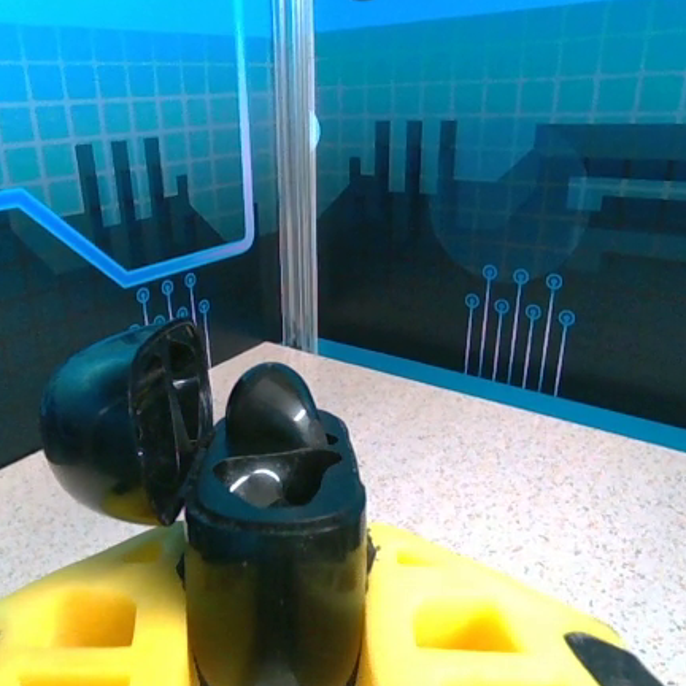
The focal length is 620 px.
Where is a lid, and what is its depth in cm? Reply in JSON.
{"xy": [127, 408], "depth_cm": 7.2}
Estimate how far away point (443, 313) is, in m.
0.785
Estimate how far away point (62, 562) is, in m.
0.479
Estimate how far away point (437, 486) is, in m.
0.551
